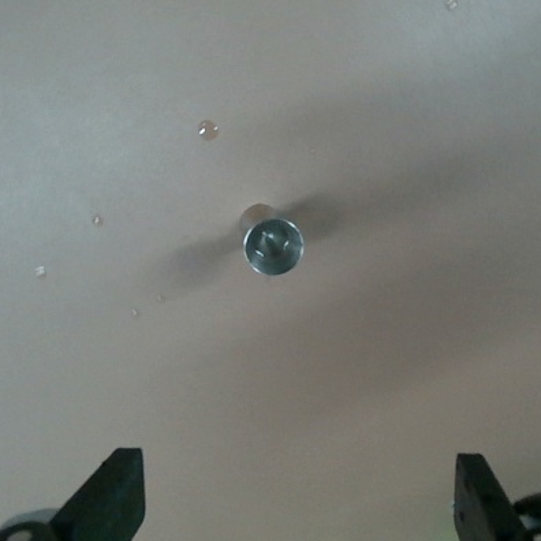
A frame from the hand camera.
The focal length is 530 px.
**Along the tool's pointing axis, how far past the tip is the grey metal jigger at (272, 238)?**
Estimated 0.270 meters.

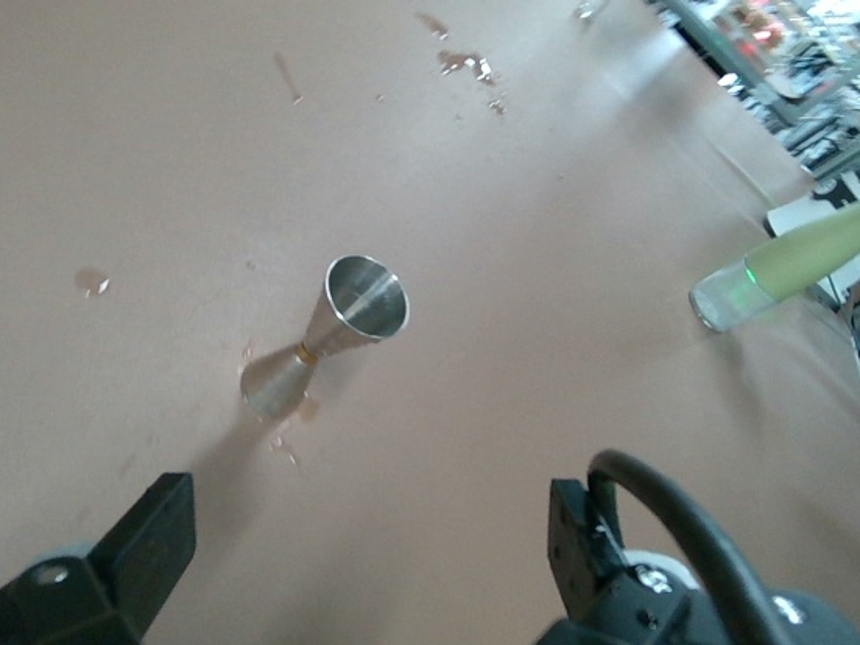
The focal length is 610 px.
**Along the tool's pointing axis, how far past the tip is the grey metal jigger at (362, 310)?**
Estimated 0.152 meters.

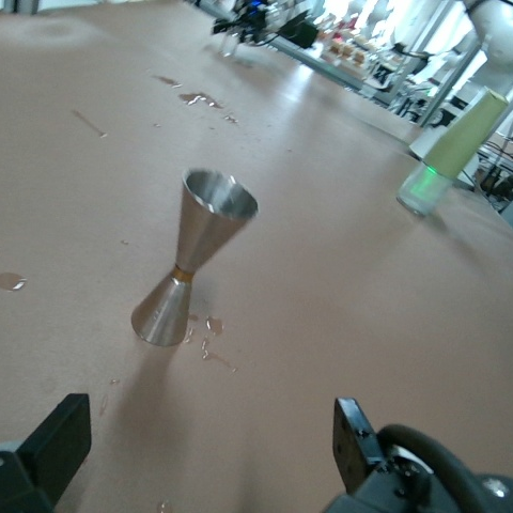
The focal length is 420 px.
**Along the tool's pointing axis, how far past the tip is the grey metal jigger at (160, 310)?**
Estimated 0.121 meters.

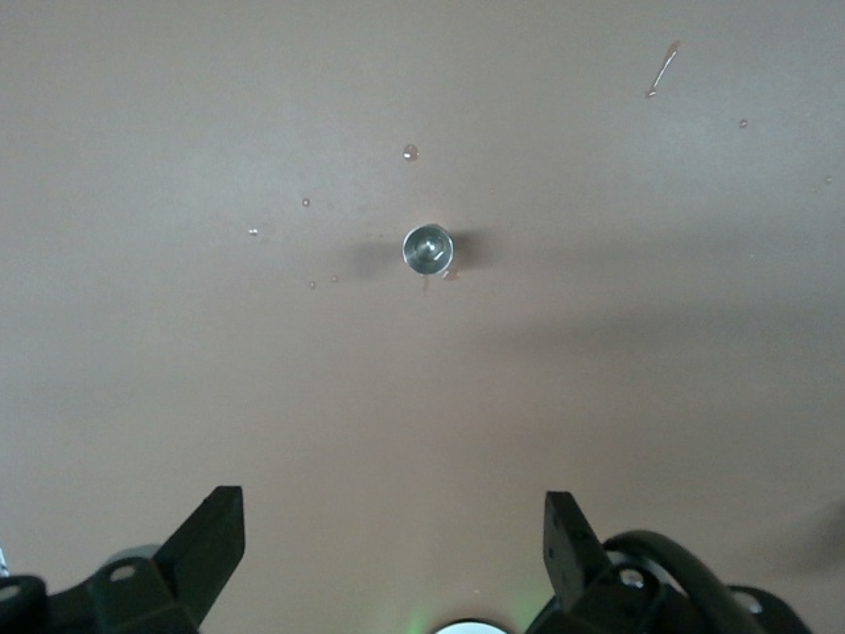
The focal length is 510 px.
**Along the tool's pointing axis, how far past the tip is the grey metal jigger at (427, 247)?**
Estimated 0.339 meters.

